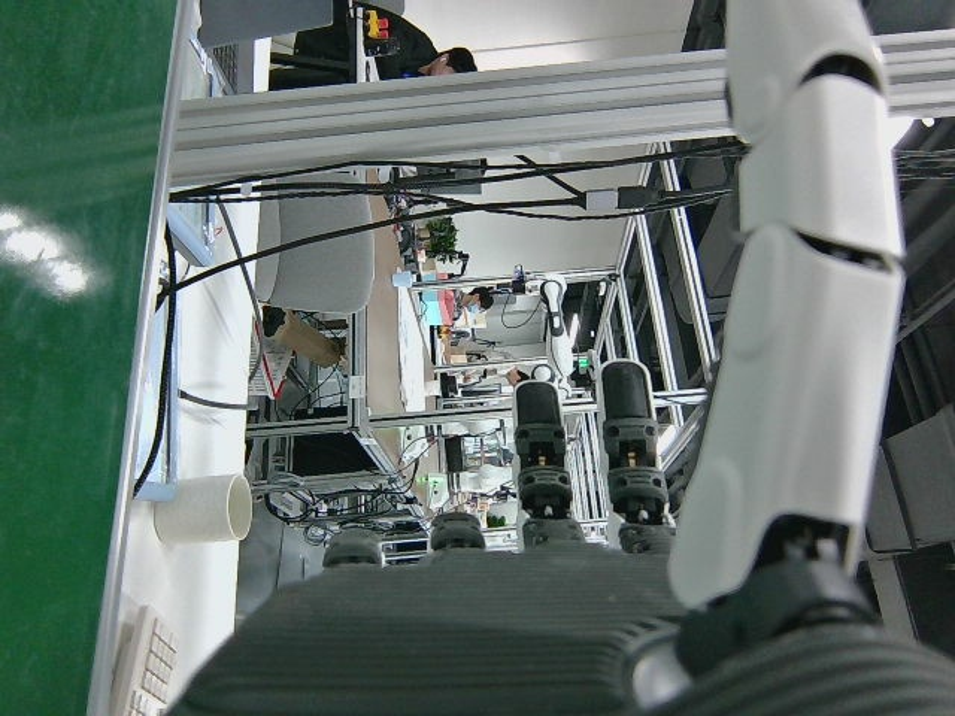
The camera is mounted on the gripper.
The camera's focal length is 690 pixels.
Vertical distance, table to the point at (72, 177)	0.0 cm.
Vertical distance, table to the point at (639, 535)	18.9 cm.
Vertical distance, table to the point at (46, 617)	0.0 cm.
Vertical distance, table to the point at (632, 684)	16.4 cm.
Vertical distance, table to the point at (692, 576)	17.2 cm.
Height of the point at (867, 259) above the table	19.3 cm.
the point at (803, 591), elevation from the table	18.0 cm.
